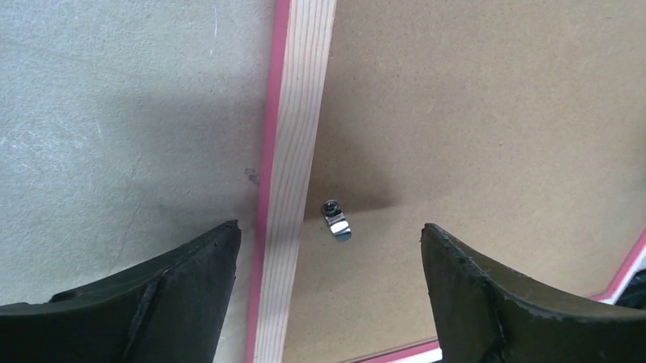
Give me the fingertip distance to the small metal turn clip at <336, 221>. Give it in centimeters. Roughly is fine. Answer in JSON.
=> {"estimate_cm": 2}
